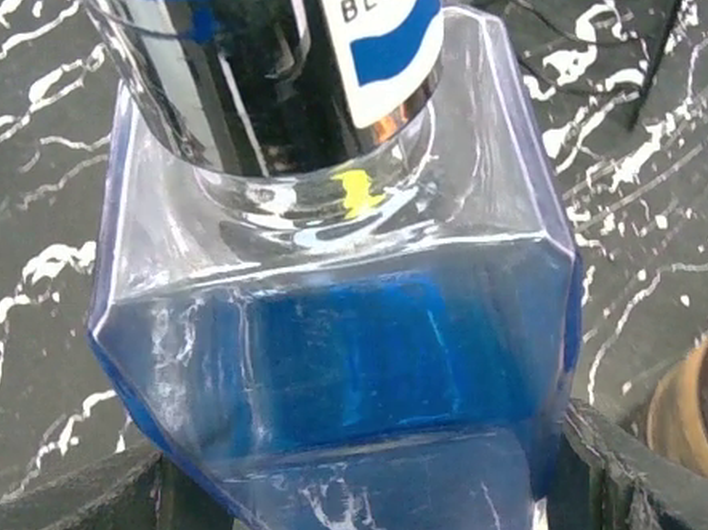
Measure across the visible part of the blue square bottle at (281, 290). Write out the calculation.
Physical span ≈ 5.7 cm
Edges: (92, 308), (578, 263)
Span in pixels = √((578 - 92)² + (308 - 263)²) = 488 px
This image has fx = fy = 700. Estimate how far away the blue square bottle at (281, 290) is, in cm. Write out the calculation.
Depth = focal length × physical span / span in pixels = 700 × 5.7 / 488 = 8.2 cm
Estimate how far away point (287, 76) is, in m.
0.061
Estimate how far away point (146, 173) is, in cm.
8.5
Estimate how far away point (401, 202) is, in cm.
8.0
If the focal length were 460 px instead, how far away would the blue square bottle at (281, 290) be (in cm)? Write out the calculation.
Depth = focal length × physical span / span in pixels = 460 × 5.7 / 488 = 5.4 cm
